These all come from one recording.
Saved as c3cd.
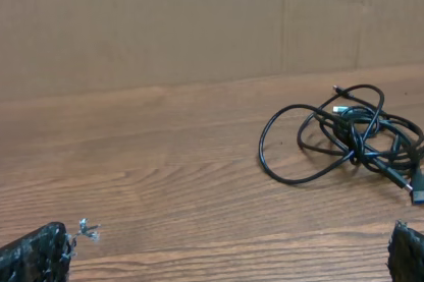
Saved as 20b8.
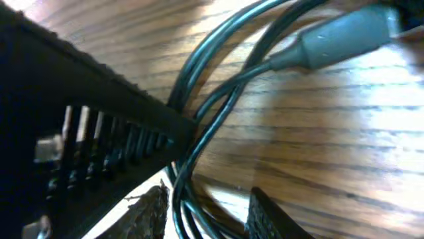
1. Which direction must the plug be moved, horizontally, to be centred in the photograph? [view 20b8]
left
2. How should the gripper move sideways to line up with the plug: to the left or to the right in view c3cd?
right
